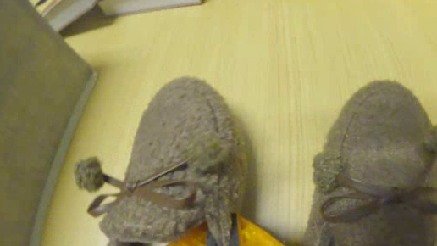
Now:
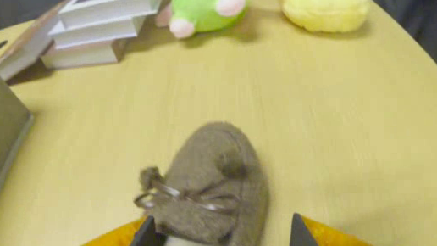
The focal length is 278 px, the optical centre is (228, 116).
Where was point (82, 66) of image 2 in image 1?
[154, 10]
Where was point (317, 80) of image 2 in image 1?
out of view
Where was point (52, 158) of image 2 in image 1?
[128, 125]
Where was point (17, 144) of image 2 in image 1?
[76, 109]
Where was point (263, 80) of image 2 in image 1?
[391, 31]
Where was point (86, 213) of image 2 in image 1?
hidden
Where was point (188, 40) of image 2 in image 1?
out of view
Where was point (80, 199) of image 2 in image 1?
hidden
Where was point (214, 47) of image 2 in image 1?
out of view
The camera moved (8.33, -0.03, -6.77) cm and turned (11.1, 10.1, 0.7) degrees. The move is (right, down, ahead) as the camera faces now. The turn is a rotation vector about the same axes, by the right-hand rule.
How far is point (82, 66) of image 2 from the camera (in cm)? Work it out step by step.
In image 1: (154, 10)
Lens distortion: too large to triangulate
Depth by eye ≈ 43.9 cm
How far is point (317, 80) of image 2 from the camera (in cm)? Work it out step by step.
In image 1: out of view, so can't triangulate
Depth by eye ≈ 35.9 cm
